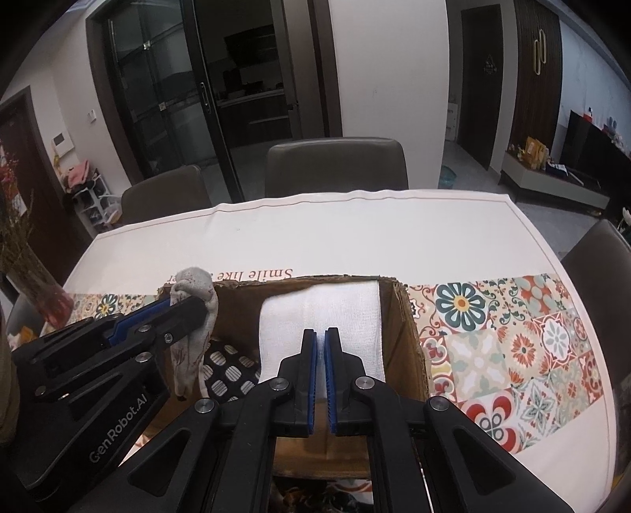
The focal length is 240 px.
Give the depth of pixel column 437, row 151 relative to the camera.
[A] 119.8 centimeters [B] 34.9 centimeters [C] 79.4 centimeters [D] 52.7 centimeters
[A] 119.8 centimeters
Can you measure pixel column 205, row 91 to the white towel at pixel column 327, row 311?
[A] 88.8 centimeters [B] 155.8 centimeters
[B] 155.8 centimeters
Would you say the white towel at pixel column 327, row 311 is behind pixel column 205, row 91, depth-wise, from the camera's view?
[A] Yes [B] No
[B] No
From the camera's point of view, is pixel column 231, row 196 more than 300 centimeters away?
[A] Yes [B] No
[B] No
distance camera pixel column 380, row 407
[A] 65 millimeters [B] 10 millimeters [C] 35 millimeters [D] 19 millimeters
[A] 65 millimeters
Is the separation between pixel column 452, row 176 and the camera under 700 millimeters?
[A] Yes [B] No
[B] No
